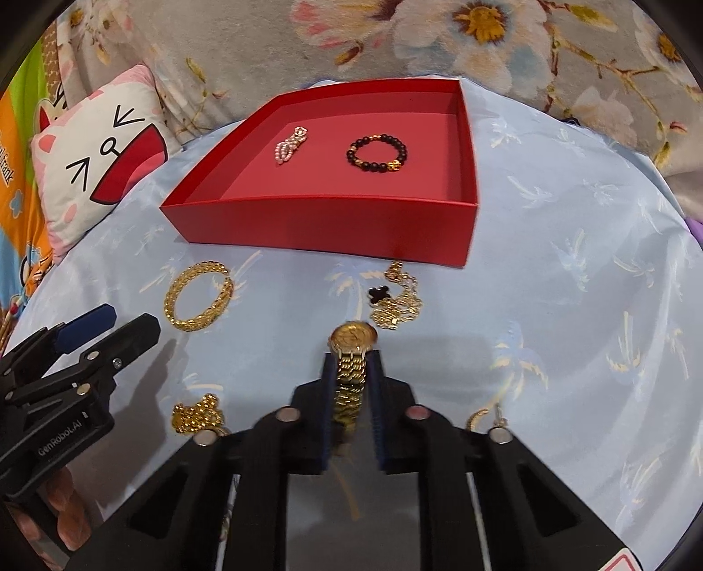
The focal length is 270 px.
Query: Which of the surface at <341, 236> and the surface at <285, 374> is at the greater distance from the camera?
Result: surface at <341, 236>
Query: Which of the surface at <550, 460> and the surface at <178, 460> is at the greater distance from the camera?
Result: surface at <550, 460>
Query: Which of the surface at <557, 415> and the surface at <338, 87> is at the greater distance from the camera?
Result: surface at <338, 87>
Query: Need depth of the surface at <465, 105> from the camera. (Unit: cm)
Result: 18.1
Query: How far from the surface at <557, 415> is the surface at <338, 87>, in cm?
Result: 38.2
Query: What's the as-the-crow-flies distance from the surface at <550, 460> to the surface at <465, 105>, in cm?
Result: 26.2
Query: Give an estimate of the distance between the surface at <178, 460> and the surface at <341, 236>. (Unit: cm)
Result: 14.1
